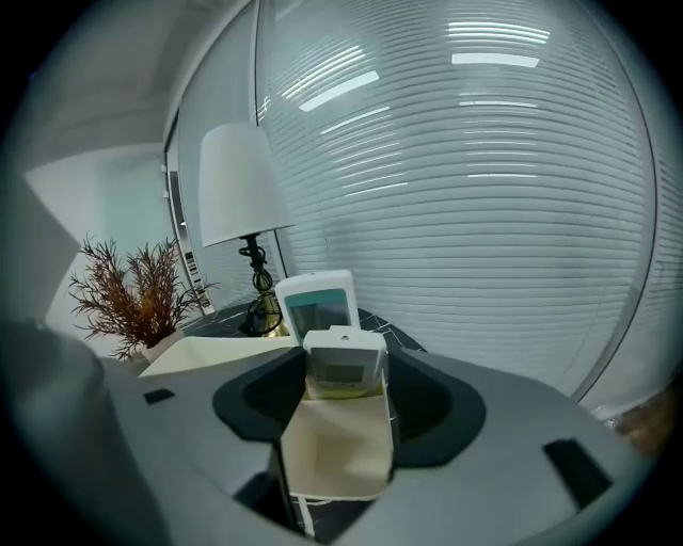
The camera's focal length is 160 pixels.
From the lens, the spot at pixel (344, 185) is about 32.4 cm away.
How much farther the spot at pixel (290, 177) is than the spot at pixel (456, 166) from the camera: 16.2 cm.
Between the spot at pixel (339, 132) and the spot at pixel (437, 132), the one more in the foreground is the spot at pixel (437, 132).
